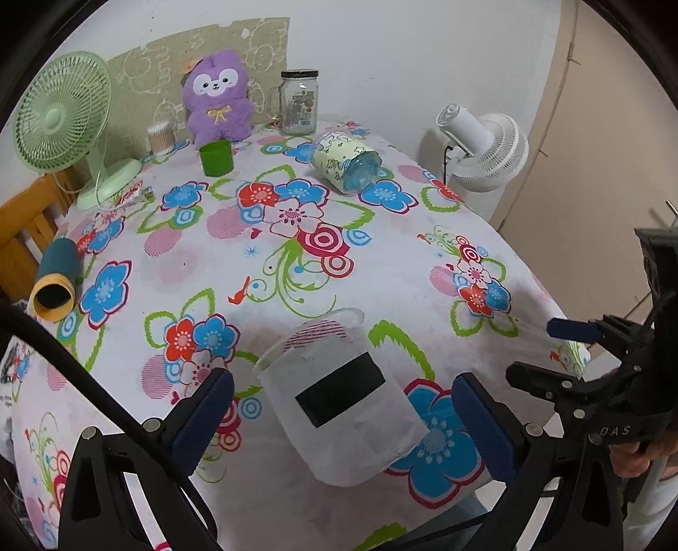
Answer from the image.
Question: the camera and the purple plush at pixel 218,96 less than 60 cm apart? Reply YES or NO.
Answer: YES.

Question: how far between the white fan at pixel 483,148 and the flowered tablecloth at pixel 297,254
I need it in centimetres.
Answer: 66.8 cm.

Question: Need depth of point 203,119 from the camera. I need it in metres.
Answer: 0.360 m.

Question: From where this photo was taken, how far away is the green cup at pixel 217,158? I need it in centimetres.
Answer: 31.1 cm.

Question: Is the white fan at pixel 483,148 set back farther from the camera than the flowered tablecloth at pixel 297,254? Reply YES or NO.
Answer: YES.

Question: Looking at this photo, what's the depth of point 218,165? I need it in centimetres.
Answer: 32.0 cm.

